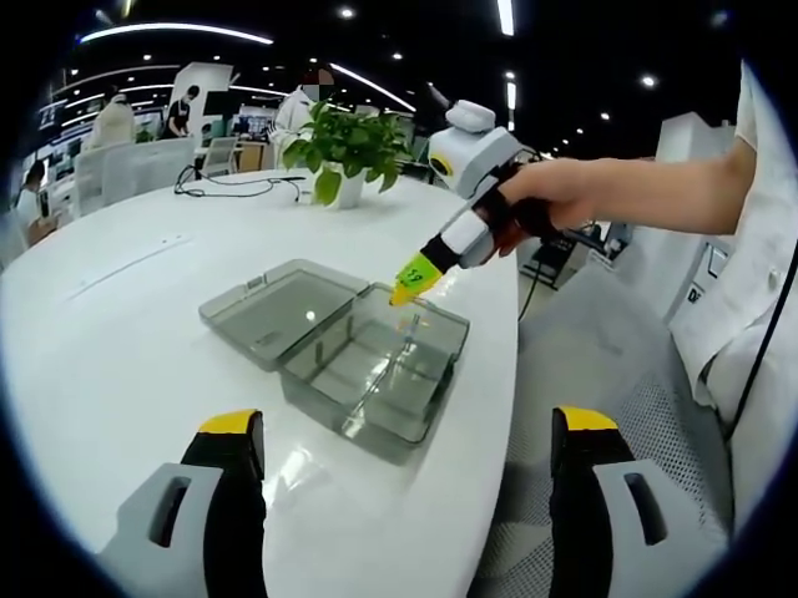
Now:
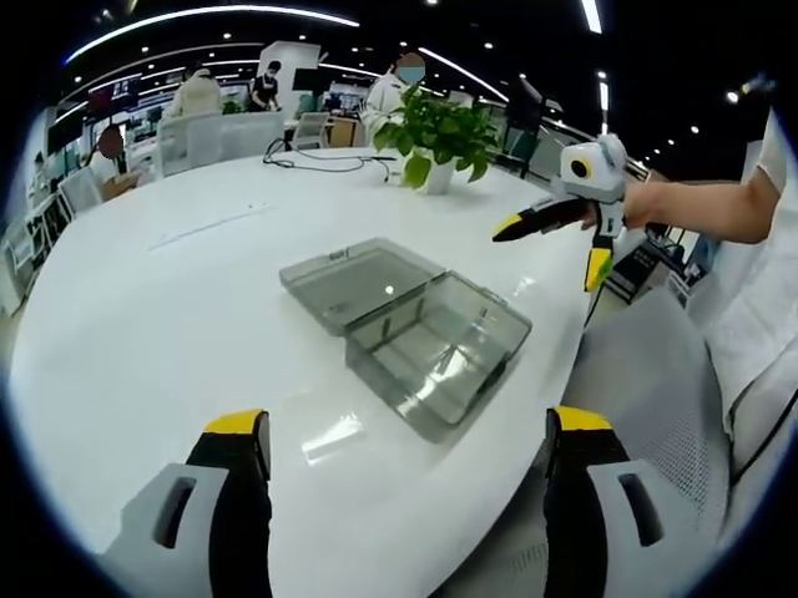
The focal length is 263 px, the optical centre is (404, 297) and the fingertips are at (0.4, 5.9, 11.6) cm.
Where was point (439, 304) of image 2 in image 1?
[369, 319]
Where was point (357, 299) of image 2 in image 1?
[284, 327]
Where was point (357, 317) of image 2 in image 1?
[287, 346]
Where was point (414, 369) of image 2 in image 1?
[357, 391]
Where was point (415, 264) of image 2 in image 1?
[337, 282]
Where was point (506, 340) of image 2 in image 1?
[446, 344]
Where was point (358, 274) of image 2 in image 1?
[281, 300]
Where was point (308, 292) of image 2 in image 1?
[232, 327]
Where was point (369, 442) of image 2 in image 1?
[329, 476]
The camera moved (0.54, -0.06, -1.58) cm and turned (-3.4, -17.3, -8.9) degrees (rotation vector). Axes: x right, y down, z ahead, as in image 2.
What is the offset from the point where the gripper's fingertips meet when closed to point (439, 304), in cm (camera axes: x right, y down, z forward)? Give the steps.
Match in image 1: (369, 319)
Lens distortion: small
With the camera's turn undone = (369, 319) rotated by (3.4, 17.3, 8.9) degrees = (447, 304)
Shift in x = 447 - 439 = 8 px, too small to triangulate
Estimated depth ~ 31.3 cm
Right of the camera = (x - centre x) * depth / focal length = (439 - 404) * 31.3 / 263 = 4.2 cm
Down from the camera = (y - centre y) * depth / focal length = (304 - 297) * 31.3 / 263 = 0.8 cm
From the fingertips = (right, down, depth) - fingertips = (4.2, 0.8, 31.3) - (0.4, 5.9, 11.6) = (3.8, -5.1, 19.7) cm
Between the fingers? no
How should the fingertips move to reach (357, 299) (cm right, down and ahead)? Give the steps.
Match in image 1: (284, 327)
Lens distortion: too large to triangulate
Estimated depth ~ 26.3 cm
Right of the camera = (x - centre x) * depth / focal length = (357 - 404) * 26.3 / 263 = -4.7 cm
Down from the camera = (y - centre y) * depth / focal length = (299 - 297) * 26.3 / 263 = 0.2 cm
From the fingertips = (right, down, depth) - fingertips = (-4.7, 0.2, 26.3) - (0.4, 5.9, 11.6) = (-5.1, -5.7, 14.7) cm
Between the fingers? no
